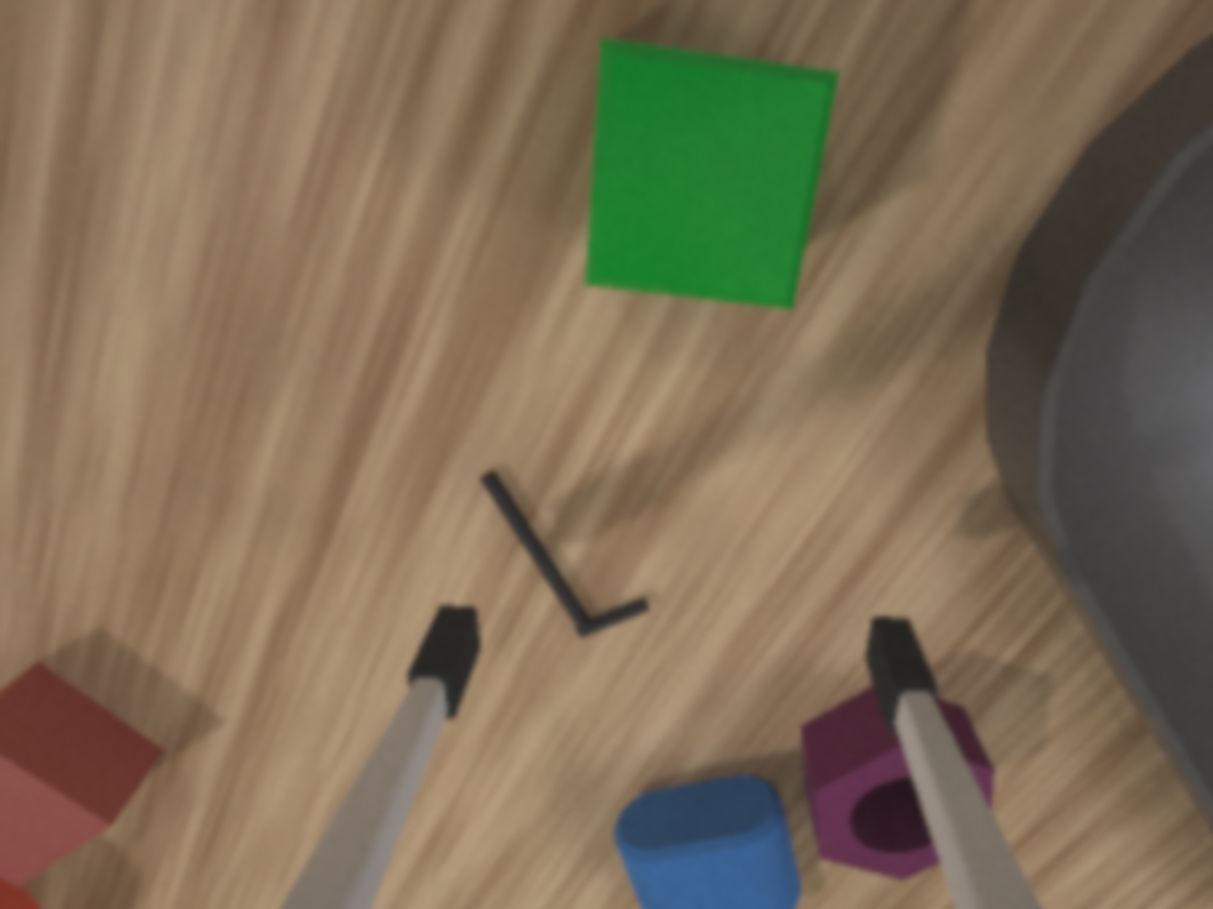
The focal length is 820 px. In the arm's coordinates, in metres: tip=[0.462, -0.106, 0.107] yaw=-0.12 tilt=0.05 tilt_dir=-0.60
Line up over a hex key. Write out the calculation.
Hex key: pixel (552, 568)
Spot straight below the gripper: (670, 564)
Error right in the picture ≈ -0.024 m
Error up in the picture ≈ 0.001 m
Picture right, in the arm's axes = (cos(yaw), sin(yaw)) = (cos(-0.12), sin(-0.12)) = (0.993, -0.120)
Picture up, in the arm's axes = (-sin(yaw), cos(yaw)) = (0.120, 0.993)
Move = error right · picture right + error up · picture up = -0.024 · (0.993, -0.120) + 0.001 · (0.120, 0.993) = (-0.024, 0.004) m
Goal = tip + move = (0.462, -0.106) + (-0.024, 0.004) = (0.438, -0.102) m
Distance to move = √((-0.024)² + 0.004²) = 0.024 m
Lined up to begin with (within 0.02 m)? 0.024 ≥ 0.02, so no
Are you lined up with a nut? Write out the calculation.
Nut: pixel (888, 811)
Spot straight below the gripper: (670, 564)
Error right in the picture ≈ 0.054 m
Error up in the picture ≈ -0.064 m
Picture right, in the arm's axes = (cos(yaw), sin(yaw)) = (cos(-0.12), sin(-0.12)) = (0.993, -0.120)
Picture up, in the arm's axes = (-sin(yaw), cos(yaw)) = (0.120, 0.993)
Move = error right · picture right + error up · picture up = 0.054 · (0.993, -0.120) + (-0.064) · (0.120, 0.993) = (0.046, -0.070) m
Goal = tip + move = (0.462, -0.106) + (0.046, -0.070) = (0.508, -0.176) m
Distance to move = √(0.046² + (-0.070)²) = 0.084 m
Lined up (within 0.02 m)? 0.084 ≥ 0.02, so no
